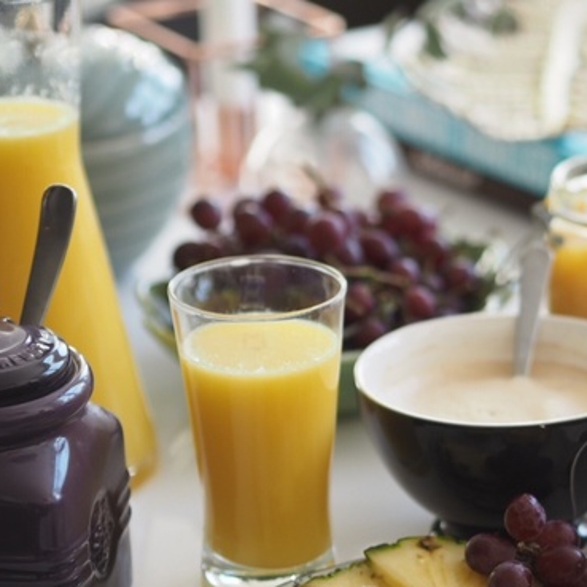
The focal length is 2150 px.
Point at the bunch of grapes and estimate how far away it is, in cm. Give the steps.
Location: (355, 247)
Edges: (190, 215), (492, 288)
Apparent span = √((492 − 190)² + (288 − 215)²) = 311 px
True span ≈ 14.5 cm
Distance = focal length × true span ÷ apparent span = 2150 × 14.5 ÷ 311 = 100.2 cm
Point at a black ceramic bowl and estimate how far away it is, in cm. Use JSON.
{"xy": [511, 447], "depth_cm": 82.0}
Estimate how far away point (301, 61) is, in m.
1.24
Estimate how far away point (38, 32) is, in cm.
86.2
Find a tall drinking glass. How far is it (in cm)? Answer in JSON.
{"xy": [261, 414], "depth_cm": 81.6}
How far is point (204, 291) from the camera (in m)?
0.85
